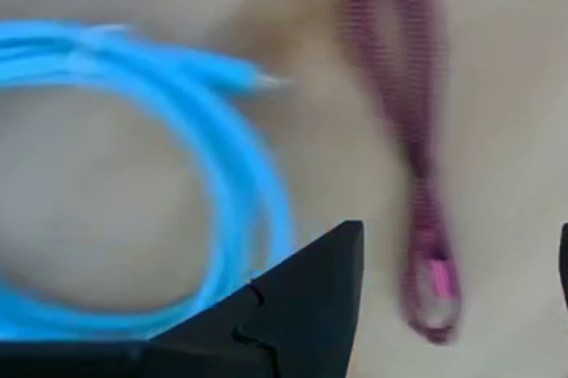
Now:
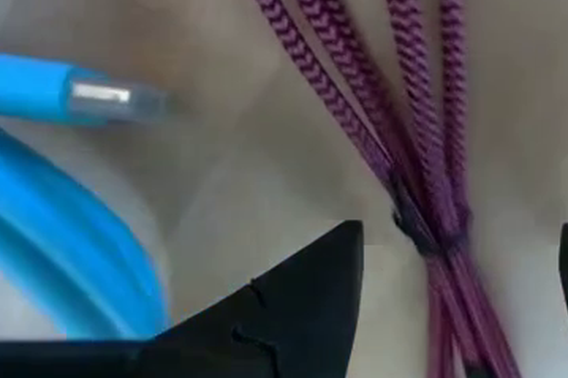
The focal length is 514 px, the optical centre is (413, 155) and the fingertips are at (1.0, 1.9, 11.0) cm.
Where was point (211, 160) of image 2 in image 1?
[306, 119]
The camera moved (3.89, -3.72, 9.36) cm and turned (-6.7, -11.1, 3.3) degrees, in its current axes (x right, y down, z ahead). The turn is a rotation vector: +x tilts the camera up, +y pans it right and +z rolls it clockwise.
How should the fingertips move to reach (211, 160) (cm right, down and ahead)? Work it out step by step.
In image 1: (306, 119)
Lens distortion: small
With the camera's turn undone = (306, 119) rotated by (6.7, 11.1, -3.3) degrees = (403, 62)
Disparity in x = 403 - 211 = 192 px
Pixels from centre = 403 - 413 = -10 px
Depth = (focal length * move right - pixels from centre * move ahead) / disparity = (514 * 3.89 - (-10) * 9.36) / 192 = (1999.46 - (-93.6)) / 192 = 2093.06 / 192 = 10.9 cm
Right of the camera = (x - centre x) * depth / focal length = (211 - 413) * 10.9 / 514 = -4.3 cm
Down from the camera = (y - centre y) * depth / focal length = (160 - 155) * 10.9 / 514 = 0.1 cm
From the fingertips = (right, down, depth) - fingertips = (-4.3, 0.1, 10.9) - (1.0, 1.9, 11.0) = (-5.3, -1.8, -0.1) cm
Would closing now pinch that exact spot? no
